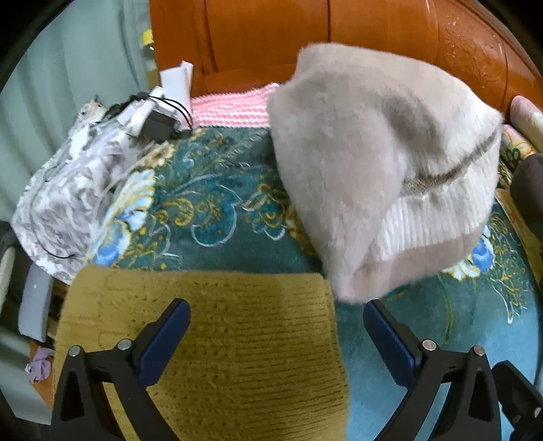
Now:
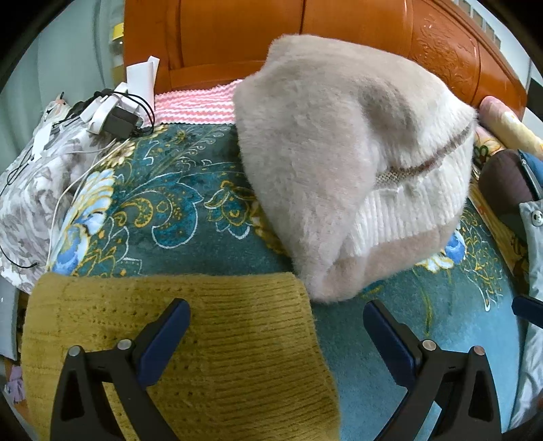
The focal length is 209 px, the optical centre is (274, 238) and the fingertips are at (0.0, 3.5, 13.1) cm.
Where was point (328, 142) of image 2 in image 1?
[355, 153]
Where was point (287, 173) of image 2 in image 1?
[317, 181]
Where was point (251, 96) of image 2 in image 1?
[283, 106]
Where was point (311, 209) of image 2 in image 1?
[338, 216]
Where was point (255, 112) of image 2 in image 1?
[287, 122]
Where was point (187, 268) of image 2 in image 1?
[224, 265]
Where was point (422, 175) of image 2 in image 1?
[447, 184]
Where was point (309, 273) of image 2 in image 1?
[336, 275]
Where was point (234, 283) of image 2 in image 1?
[265, 280]
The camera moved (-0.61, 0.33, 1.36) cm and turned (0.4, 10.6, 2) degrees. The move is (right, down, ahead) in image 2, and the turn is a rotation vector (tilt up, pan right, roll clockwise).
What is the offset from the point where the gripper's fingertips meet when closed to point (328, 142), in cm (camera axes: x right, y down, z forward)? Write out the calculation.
Match in image 1: (355, 153)
Lens distortion: too large to triangulate
Depth by eye ≈ 11.9 cm
Right of the camera ≈ 3.4 cm
Down from the camera ≈ -6.1 cm
From the fingertips = (right, down, depth) - fingertips = (3.4, -6.1, 11.9) - (0.0, 3.5, 13.1) = (3.4, -9.6, -1.2) cm
Between the fingers? no
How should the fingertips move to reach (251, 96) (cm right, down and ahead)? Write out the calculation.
Match in image 1: (283, 106)
Lens distortion: too large to triangulate
Depth by eye ≈ 15.3 cm
Right of the camera ≈ -2.0 cm
Down from the camera ≈ -12.5 cm
From the fingertips = (right, down, depth) - fingertips = (-2.0, -12.5, 15.3) - (0.0, 3.5, 13.1) = (-2.0, -16.0, 2.2) cm
Between the fingers? no
